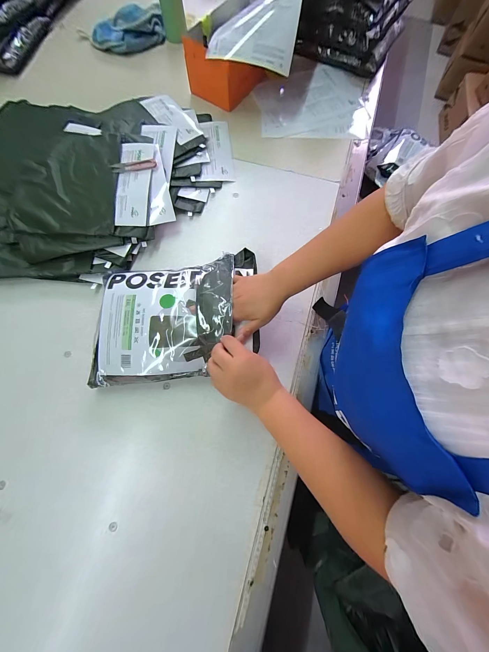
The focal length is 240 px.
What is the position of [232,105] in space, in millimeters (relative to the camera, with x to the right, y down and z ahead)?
(-37, -699, 756)

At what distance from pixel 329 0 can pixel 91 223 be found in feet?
2.923

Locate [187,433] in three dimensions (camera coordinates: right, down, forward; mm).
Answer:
(-109, 203, 452)

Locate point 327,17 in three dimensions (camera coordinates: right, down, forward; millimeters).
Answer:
(240, -889, 688)

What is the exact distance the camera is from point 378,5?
2.071 ft

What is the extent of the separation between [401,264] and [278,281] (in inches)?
7.83

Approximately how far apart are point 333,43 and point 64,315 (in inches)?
43.16

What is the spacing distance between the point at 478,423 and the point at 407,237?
154 millimetres

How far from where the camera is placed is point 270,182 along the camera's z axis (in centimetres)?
62.4

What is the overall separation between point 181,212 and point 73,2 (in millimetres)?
975

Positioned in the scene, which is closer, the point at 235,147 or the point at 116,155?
the point at 116,155

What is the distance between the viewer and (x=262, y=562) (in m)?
0.398

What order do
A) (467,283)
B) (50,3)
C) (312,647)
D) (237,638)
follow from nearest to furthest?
1. (467,283)
2. (237,638)
3. (50,3)
4. (312,647)

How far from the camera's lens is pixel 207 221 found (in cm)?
57.8

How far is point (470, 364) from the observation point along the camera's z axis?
0.520 ft

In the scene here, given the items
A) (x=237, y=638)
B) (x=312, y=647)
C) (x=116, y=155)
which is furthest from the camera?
(x=312, y=647)

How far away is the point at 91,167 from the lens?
0.543 m

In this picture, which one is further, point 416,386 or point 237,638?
point 237,638

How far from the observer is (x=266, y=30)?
1.925ft

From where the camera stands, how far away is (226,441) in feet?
1.480

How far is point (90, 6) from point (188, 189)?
96.0 centimetres

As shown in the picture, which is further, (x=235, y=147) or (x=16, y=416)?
(x=235, y=147)

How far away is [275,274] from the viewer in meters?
0.395
